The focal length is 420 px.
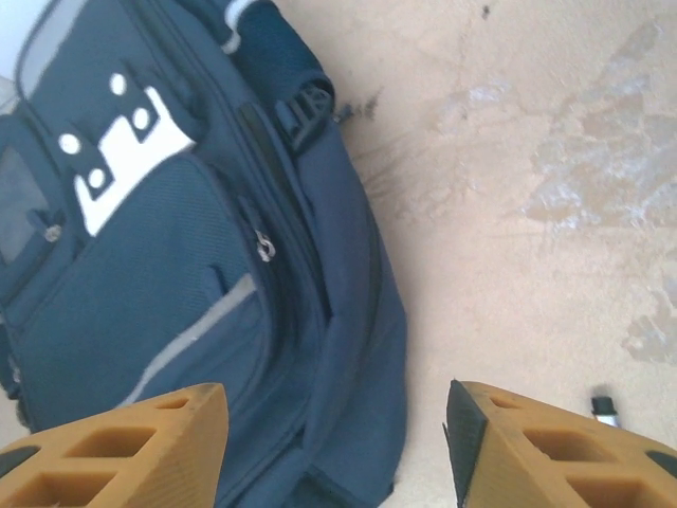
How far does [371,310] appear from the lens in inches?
8.58

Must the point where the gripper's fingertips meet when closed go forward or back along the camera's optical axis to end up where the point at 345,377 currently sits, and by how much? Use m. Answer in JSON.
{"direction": "forward", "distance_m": 0.105}

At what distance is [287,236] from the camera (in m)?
0.23

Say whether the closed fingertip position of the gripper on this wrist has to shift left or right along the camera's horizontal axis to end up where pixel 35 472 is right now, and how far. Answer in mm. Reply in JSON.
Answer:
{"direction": "left", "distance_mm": 43}

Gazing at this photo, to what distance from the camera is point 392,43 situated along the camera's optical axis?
0.956ft

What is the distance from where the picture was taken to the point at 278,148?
0.797 feet

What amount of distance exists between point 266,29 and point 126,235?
6.43 inches

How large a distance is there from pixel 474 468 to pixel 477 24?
26.9 centimetres

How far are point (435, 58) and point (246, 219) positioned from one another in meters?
0.17

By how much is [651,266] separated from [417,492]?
17.5cm

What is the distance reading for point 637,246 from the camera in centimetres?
20.7

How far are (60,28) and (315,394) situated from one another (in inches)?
13.55

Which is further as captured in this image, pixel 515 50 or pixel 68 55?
pixel 68 55

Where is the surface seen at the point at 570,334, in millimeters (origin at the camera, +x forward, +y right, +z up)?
(215, 122, -43)

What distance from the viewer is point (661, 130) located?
0.685ft

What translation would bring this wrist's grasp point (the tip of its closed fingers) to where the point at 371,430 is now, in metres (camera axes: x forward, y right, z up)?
(0.135, 0.019, -0.064)

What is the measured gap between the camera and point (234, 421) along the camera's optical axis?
0.696 ft

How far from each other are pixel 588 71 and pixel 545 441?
0.23m

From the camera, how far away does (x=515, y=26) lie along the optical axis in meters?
0.25

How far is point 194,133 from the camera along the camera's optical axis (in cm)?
26.4

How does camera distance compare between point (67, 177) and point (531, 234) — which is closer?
point (531, 234)

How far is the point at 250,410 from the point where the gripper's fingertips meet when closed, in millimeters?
134

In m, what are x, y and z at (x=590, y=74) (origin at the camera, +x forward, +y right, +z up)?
(0.228, 0.141, 0.098)

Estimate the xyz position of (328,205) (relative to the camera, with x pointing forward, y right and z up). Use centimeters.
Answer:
(22.0, -0.4, 2.4)

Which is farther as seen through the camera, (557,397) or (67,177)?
(67,177)
